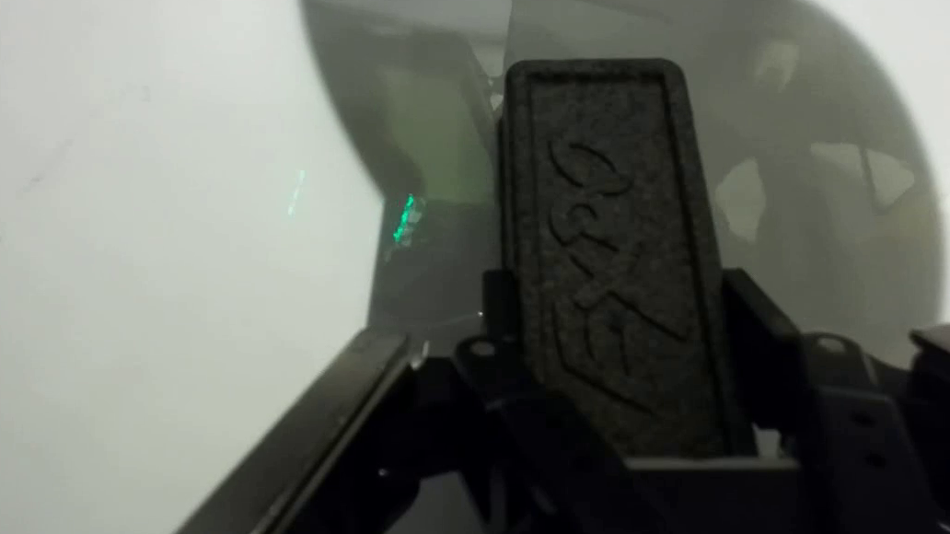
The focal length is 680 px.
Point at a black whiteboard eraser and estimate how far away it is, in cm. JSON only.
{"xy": [611, 226], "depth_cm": 15.8}
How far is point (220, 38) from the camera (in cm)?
21.3
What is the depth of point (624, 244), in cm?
15.6
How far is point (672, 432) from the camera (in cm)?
13.9
